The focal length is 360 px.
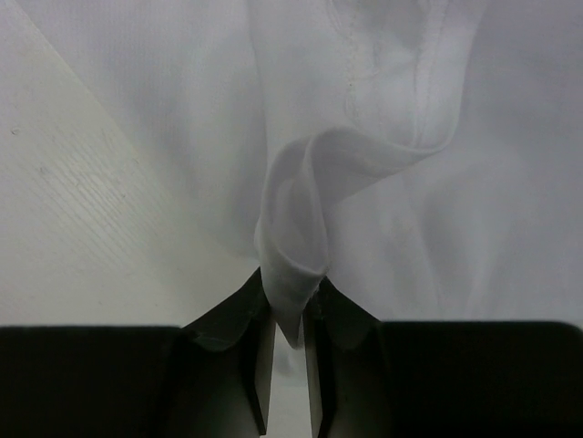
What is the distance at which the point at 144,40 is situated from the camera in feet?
0.391

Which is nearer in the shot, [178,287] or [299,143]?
[299,143]

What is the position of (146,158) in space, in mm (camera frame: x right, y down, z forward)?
(-57, -24, 143)

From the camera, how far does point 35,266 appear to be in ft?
0.568

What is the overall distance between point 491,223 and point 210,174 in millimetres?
123

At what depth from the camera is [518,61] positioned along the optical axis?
12.2cm

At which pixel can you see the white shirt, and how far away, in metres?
(293,219), 0.150 metres

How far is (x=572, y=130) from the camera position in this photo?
0.136 meters

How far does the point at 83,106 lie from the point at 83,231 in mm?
59

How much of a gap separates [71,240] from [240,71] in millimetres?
111

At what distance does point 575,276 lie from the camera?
17.5cm

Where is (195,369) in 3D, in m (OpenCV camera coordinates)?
(-0.012, 0.019, 0.045)

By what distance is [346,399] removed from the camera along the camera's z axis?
0.055m

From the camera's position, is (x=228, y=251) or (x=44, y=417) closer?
(x=44, y=417)

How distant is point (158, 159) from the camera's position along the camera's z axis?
14.3cm

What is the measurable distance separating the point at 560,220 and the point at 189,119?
16.5 centimetres

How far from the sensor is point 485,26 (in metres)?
0.116

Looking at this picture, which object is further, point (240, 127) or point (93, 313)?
point (93, 313)
